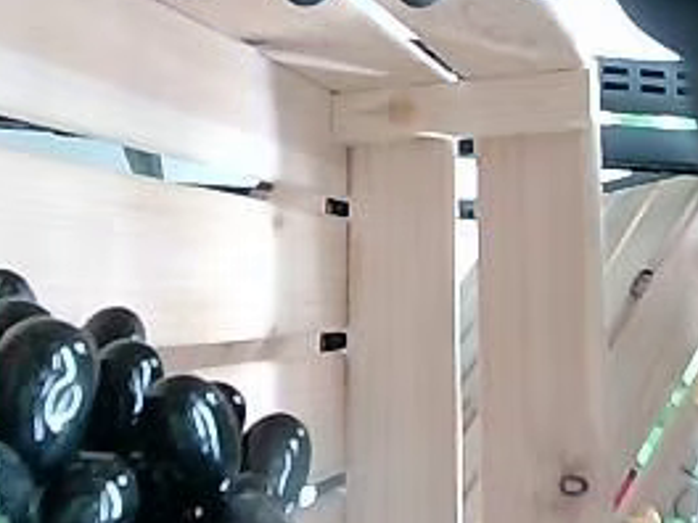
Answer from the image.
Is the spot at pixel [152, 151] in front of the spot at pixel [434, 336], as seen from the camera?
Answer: Yes
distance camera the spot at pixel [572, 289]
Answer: Around 15.2 inches
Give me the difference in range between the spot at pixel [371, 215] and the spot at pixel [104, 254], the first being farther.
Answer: Around 6.9 inches
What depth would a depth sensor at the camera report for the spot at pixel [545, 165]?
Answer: Around 15.6 inches
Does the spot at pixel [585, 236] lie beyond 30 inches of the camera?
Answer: No
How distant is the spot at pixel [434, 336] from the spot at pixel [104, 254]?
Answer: Around 8.0 inches
